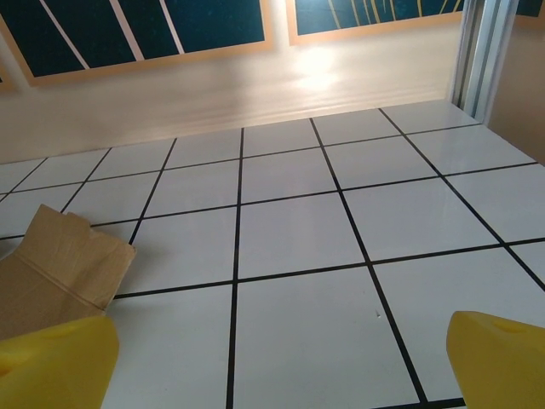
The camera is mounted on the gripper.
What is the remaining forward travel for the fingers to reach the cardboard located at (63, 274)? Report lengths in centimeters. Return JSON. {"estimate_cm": 15.0}
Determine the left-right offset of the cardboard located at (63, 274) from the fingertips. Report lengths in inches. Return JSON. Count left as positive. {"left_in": 6.8}
